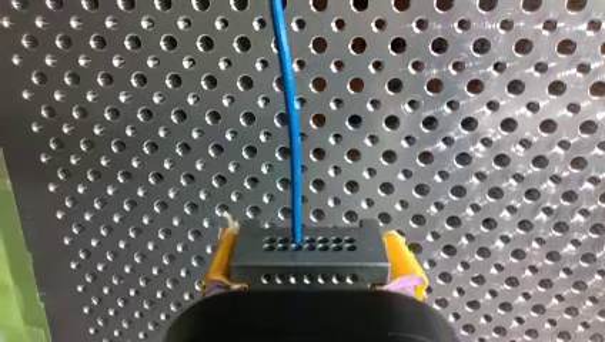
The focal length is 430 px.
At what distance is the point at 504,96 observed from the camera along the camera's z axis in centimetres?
22.3

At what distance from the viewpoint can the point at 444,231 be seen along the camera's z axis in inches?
10.21

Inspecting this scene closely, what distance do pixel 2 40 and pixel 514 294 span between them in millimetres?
339

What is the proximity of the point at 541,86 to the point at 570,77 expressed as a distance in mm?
14

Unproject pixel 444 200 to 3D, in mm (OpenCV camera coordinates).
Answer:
(82, 10, 251)

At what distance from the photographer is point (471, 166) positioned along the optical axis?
24.1 cm

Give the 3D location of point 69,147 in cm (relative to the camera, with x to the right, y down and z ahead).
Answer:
(-14.4, -2.2, 26.4)

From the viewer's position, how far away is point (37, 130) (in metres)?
0.26

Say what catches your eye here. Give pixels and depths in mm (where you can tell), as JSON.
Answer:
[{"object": "plug", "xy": [311, 265], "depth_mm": 105}, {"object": "blue cable", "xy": [290, 116]}]

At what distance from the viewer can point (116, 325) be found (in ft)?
1.06

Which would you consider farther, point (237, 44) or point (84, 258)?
point (84, 258)

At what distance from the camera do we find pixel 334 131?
0.791 feet

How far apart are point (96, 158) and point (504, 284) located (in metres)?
0.27

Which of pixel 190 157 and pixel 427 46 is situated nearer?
pixel 427 46

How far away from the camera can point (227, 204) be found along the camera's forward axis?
268 mm

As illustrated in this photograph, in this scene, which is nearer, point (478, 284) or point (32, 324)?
point (478, 284)

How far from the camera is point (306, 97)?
0.23 meters

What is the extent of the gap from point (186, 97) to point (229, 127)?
0.03 m
